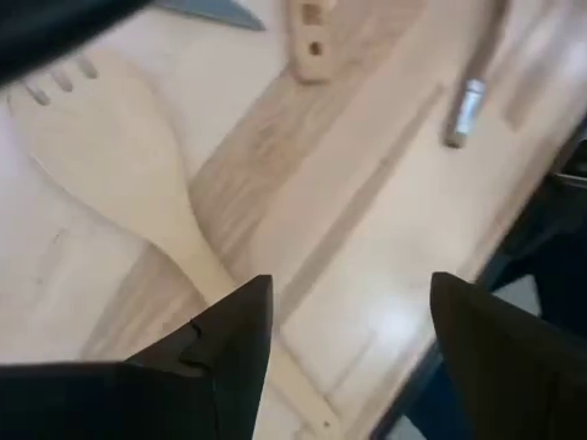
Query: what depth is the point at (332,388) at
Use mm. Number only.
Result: 294
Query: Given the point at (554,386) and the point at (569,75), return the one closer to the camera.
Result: point at (554,386)
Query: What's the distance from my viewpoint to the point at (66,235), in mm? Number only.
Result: 212
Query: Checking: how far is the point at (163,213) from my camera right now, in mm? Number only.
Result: 226
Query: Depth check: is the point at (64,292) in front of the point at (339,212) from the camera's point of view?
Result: yes
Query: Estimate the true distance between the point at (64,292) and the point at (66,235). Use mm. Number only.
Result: 31
